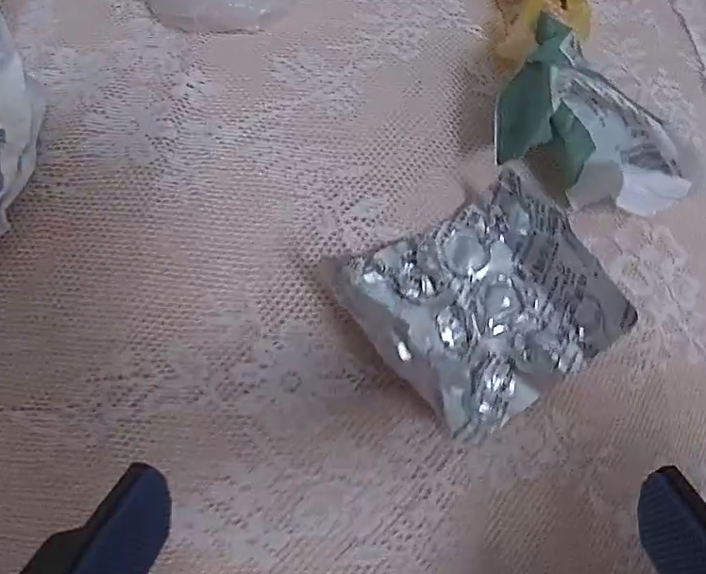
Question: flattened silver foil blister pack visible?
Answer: yes

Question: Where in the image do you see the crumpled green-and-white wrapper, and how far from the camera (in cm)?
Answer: (564, 120), 19 cm

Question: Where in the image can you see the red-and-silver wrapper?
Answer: not in view

